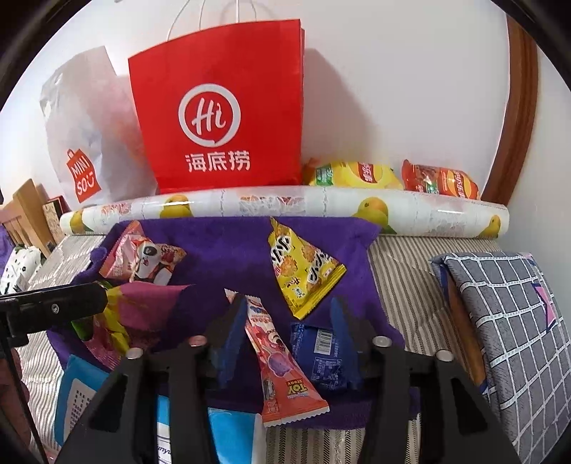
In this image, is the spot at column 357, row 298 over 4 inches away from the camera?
Yes.
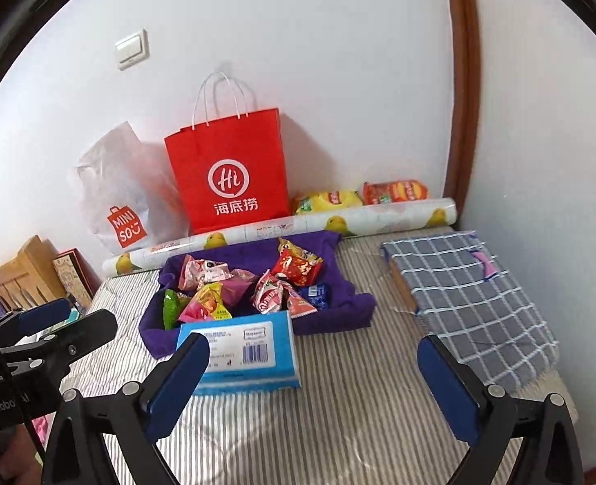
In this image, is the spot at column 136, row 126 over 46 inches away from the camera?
No.
